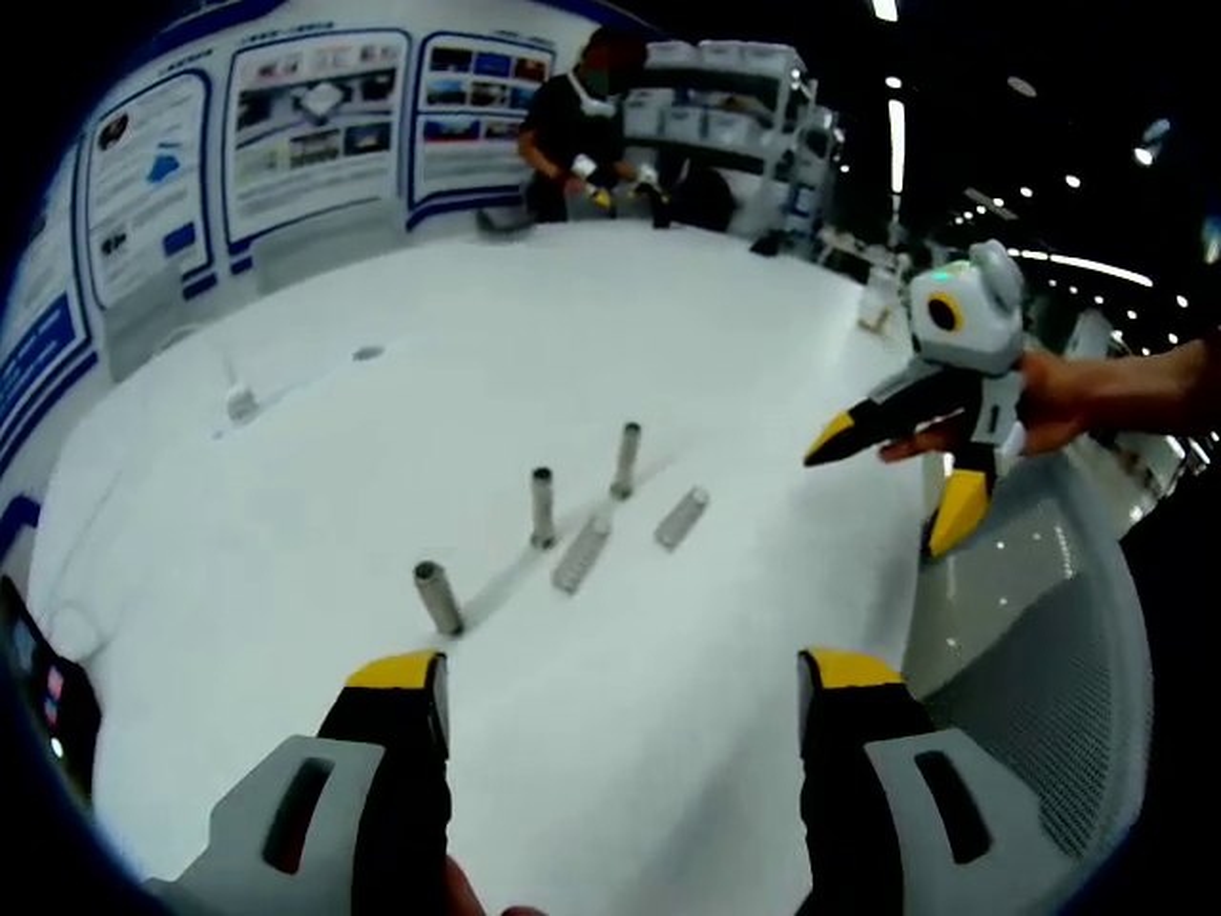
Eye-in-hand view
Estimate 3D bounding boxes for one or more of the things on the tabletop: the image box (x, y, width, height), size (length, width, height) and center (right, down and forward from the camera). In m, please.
- metal cylinder: [414, 561, 50, 74]; [0.013, 0.010, 0.056]; [-0.081, 0.071, 0.175] m
- metal cylinder: [530, 468, 27, 82]; [0.014, 0.011, 0.056]; [-0.038, 0.031, 0.229] m
- metal cylinder: [610, 422, 31, 78]; [0.013, 0.008, 0.055]; [0.010, 0.006, 0.267] m

